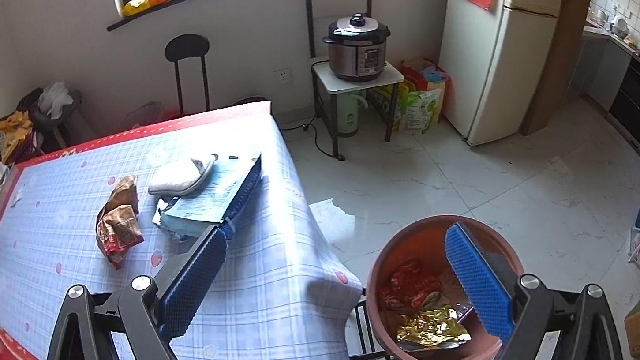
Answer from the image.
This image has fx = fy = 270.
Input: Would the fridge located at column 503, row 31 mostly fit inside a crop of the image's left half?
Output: no
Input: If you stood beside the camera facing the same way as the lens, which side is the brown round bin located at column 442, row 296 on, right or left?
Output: right
